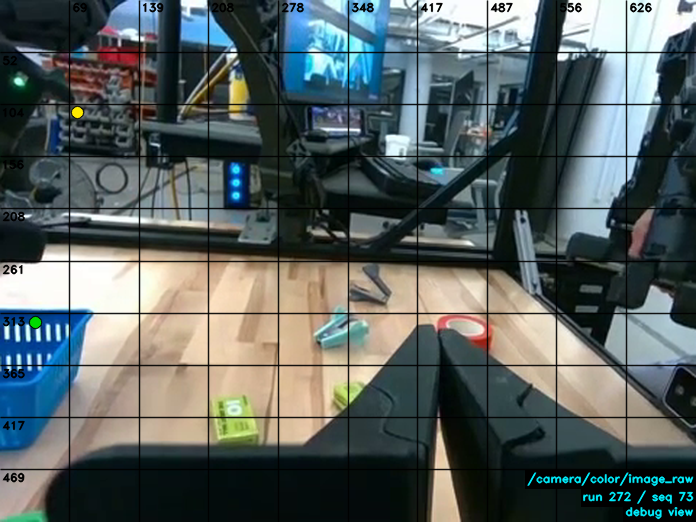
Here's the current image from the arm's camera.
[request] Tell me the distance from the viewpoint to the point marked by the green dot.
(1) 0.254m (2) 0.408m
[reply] (2)
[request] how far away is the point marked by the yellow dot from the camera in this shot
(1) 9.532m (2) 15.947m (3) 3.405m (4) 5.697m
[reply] (3)
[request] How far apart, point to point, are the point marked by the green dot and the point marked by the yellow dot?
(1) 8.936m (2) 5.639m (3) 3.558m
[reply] (3)
